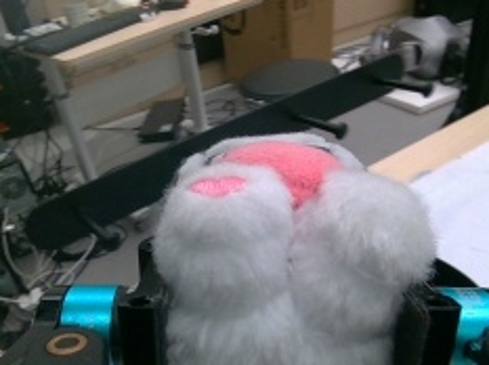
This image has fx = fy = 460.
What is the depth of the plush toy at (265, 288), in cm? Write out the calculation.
Actual size ~ 4.5 cm
Opposite edges: (157, 254), (390, 328)
Size in the image = sqrt((390 - 157)**2 + (328 - 254)**2) = 244 px
Distance from the camera = focal length * actual size / size in the image = 460 * 4.5 / 244 = 8.5 cm
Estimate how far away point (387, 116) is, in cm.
210.7
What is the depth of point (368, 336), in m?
0.08
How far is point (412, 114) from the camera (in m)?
2.08
